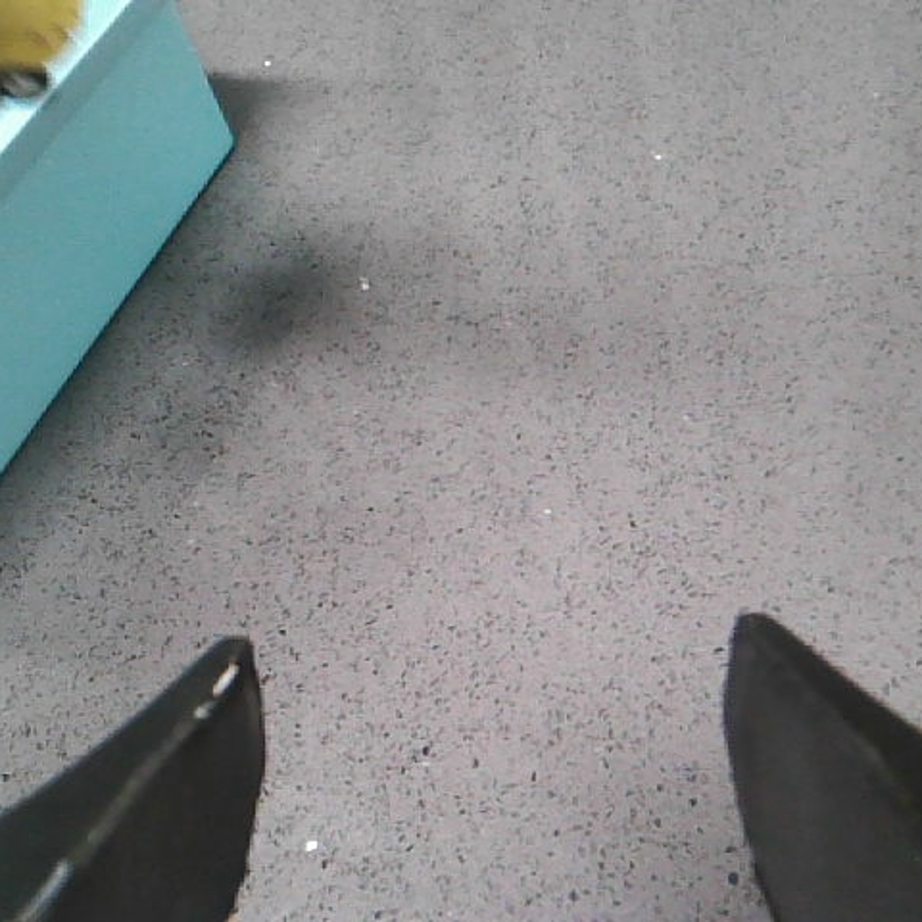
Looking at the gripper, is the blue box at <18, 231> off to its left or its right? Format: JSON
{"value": "left"}
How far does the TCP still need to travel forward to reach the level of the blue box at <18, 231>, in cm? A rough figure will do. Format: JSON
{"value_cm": 31}
